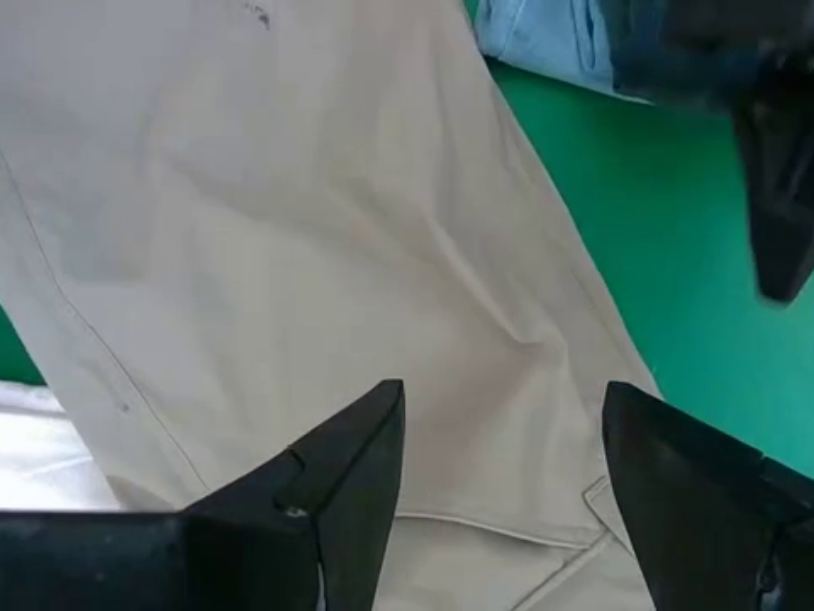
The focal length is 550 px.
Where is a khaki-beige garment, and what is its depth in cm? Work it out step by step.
Position in the image: (260, 218)
Opposite edges: (4, 304), (613, 304)
Apparent span = 613 - 4 = 609 px
Real span ≈ 30.7 cm
Depth = focal length × real span / apparent span = 550 × 30.7 / 609 = 27.7 cm
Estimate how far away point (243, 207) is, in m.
0.28
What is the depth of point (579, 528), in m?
0.28
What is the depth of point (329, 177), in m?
0.29
